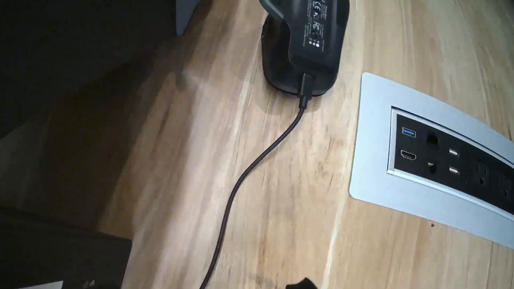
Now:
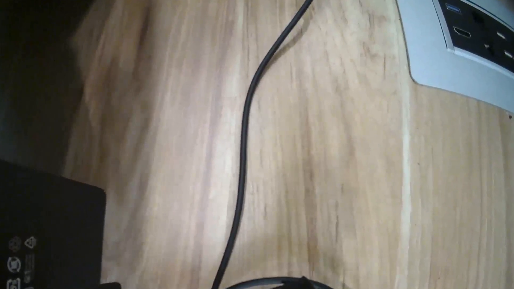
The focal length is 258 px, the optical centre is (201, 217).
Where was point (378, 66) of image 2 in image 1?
[325, 181]
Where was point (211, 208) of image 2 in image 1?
[193, 263]
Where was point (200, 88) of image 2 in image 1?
[198, 176]
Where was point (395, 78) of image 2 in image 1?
[335, 191]
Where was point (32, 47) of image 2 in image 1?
[68, 101]
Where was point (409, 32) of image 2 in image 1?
[358, 155]
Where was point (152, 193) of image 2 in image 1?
[152, 245]
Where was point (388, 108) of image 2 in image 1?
[325, 213]
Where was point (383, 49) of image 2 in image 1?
[333, 168]
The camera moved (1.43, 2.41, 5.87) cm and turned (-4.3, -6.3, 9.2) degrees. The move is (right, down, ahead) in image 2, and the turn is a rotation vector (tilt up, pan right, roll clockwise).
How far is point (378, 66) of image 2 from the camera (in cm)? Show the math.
Match in image 1: (325, 181)
Lens distortion: too large to triangulate
Depth by eye ≈ 12.5 cm
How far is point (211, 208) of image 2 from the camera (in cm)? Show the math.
Match in image 1: (193, 263)
Lens distortion: small
Corrected for the turn = (193, 263) rotated by (4.3, 6.3, -9.2) degrees = (227, 242)
Parallax in y = 242 - 208 = 34 px
Pixels from centre = 242 - 217 = 25 px
Depth = (focal length · move down - pixels from centre · move ahead) / parallax = (258 · 2.41 - 25 · 5.87) / 34 = (621.78 - 146.75) / 34 = 475.03 / 34 = 14.0 cm
